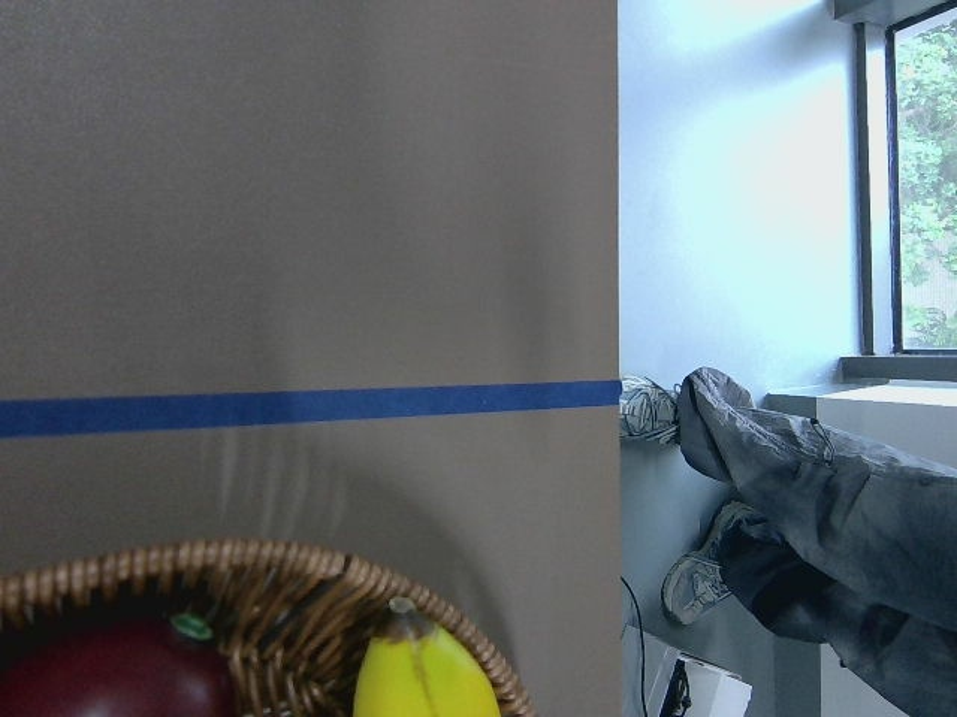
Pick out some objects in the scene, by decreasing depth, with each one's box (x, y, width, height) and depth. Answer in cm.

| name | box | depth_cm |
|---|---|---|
| gray sneaker | [661, 502, 93, 122] | 131.9 |
| gray sneaker | [619, 376, 58, 68] | 124.2 |
| wicker basket | [0, 539, 535, 178] | 19.7 |
| blue tape strip | [0, 381, 621, 57] | 18.7 |
| yellow banana | [353, 598, 148, 119] | 17.2 |
| dark red eggplant | [0, 615, 236, 102] | 15.6 |

